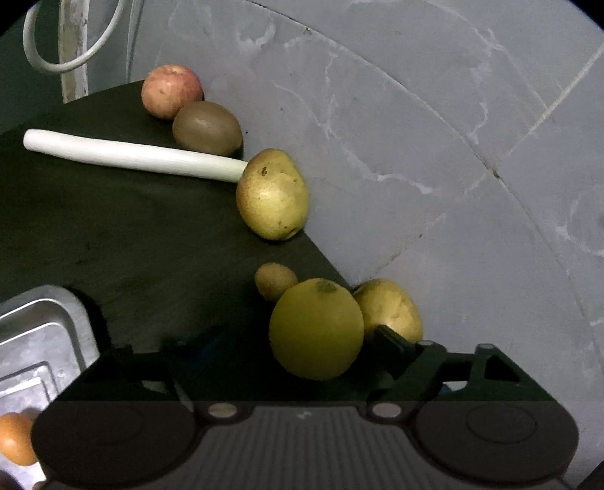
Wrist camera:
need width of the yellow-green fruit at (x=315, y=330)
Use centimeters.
5 centimeters
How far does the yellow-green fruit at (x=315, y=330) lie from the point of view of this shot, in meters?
0.13 meters
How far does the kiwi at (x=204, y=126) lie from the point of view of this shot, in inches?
8 inches
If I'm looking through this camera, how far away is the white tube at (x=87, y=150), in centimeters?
17 centimeters
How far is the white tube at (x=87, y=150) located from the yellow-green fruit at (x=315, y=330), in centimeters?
23 centimeters
